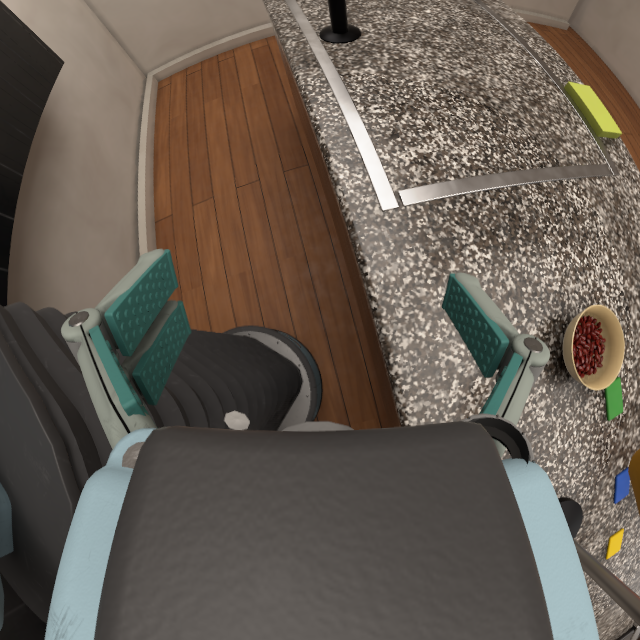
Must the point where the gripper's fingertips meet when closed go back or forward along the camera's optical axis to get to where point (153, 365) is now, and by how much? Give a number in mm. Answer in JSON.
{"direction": "back", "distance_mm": 27}

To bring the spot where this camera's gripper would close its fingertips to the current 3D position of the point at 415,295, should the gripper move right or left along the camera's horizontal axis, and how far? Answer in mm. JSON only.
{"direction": "right", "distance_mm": 120}

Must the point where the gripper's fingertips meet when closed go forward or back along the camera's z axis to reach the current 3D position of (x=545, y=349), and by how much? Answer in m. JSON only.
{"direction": "back", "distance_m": 0.048}

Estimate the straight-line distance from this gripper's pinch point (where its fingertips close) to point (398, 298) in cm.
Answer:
25.4

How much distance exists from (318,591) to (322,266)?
136.4 cm

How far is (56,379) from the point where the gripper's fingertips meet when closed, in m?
0.257

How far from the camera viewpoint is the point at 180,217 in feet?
4.843

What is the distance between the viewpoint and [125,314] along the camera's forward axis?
8.6 cm

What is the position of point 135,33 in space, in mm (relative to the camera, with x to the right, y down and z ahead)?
(-1289, -2001, 1195)

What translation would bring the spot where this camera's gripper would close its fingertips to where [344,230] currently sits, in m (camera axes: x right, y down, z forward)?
(0.064, -0.211, 0.618)

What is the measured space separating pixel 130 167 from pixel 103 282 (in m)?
0.818

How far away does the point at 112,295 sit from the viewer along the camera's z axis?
0.086 metres

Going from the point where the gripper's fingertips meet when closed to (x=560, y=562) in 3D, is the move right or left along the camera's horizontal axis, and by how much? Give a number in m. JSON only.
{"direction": "right", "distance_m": 0.037}

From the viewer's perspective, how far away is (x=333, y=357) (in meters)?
1.308

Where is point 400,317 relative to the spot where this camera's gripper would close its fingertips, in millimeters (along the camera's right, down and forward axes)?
(100, 10, 231)

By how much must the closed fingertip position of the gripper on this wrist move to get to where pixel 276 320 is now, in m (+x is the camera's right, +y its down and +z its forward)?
(-0.189, 0.015, 1.222)

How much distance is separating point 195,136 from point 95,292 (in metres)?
1.120

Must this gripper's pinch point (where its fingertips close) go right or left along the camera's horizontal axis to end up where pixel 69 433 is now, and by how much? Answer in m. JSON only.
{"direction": "left", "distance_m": 0.183}

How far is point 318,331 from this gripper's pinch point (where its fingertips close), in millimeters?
1197

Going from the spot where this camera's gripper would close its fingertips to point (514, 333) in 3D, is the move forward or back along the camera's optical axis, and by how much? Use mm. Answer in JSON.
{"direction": "back", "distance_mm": 39}
